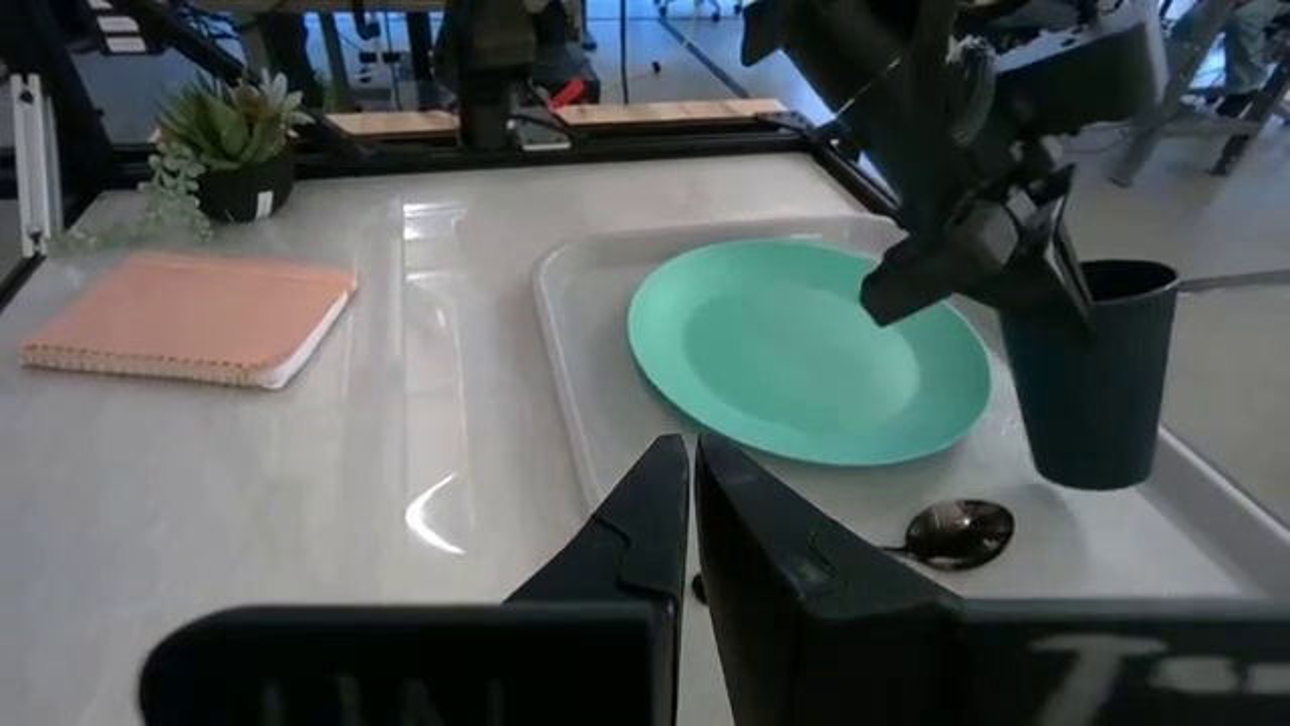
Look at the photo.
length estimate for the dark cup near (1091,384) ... 11.8 cm.
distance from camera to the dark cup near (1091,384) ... 31.4 cm.
